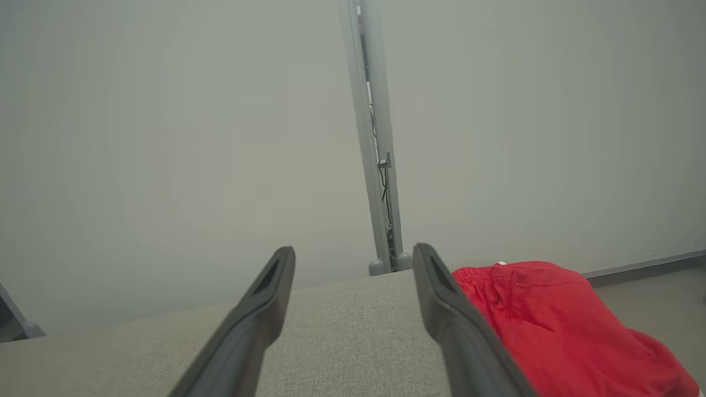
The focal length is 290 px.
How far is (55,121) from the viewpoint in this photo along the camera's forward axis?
0.582 metres

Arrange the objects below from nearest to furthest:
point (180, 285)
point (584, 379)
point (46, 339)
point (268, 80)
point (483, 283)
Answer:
1. point (584, 379)
2. point (483, 283)
3. point (46, 339)
4. point (268, 80)
5. point (180, 285)

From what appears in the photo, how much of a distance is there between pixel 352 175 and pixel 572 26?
54.1 cm

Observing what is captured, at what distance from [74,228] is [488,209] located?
97.1cm

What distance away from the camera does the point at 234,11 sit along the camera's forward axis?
1.855ft

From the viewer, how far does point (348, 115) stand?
637 millimetres

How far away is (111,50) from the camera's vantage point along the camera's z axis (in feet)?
1.838

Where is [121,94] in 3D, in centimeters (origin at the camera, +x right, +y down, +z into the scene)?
(-45.6, -20.4, 58.3)

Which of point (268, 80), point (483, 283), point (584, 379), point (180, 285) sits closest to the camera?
point (584, 379)

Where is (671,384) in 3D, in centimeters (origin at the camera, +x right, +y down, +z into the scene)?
(23.7, 13.7, 19.3)

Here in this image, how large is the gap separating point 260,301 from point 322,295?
35.0 cm

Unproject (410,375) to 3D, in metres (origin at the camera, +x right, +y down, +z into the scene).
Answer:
(0.052, 0.160, 0.250)

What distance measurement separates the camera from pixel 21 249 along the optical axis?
645 mm

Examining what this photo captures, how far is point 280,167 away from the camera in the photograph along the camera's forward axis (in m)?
0.652

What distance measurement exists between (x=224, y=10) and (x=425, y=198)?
0.551 meters

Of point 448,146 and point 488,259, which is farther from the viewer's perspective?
point 488,259

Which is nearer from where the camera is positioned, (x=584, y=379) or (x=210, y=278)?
(x=584, y=379)

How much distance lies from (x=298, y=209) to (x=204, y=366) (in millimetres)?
628

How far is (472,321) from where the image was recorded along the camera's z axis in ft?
0.229

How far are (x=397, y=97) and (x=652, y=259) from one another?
0.869m

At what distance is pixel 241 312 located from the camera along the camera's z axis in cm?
7.4

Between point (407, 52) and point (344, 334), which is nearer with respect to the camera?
point (344, 334)

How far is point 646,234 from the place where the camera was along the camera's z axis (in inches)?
30.50
